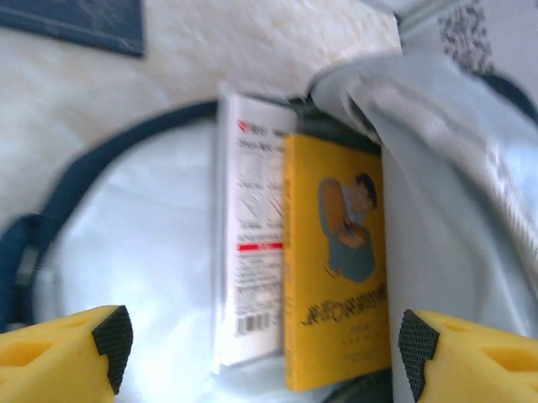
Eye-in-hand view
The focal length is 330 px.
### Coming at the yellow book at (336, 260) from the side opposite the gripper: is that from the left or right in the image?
right

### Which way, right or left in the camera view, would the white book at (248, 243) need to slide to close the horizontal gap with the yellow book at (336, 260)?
right

